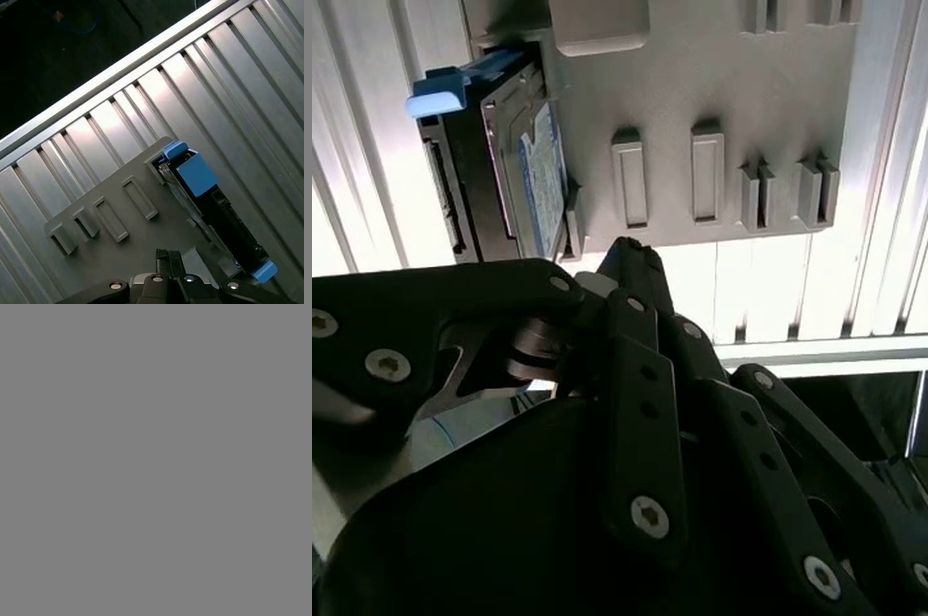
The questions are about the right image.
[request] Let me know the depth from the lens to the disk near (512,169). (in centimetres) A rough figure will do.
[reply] 18 cm.
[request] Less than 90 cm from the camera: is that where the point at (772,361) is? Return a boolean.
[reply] True
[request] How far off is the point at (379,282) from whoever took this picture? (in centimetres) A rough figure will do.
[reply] 9 cm.
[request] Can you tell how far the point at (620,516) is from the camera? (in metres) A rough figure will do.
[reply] 0.06 m.
